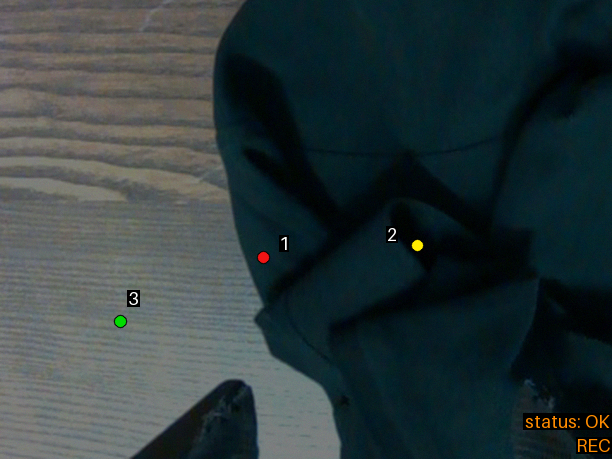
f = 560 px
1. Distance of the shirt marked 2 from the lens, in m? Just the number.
0.223
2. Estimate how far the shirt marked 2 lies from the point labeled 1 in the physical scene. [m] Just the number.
0.068
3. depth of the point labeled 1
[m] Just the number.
0.248
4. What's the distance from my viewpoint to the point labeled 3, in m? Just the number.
0.308
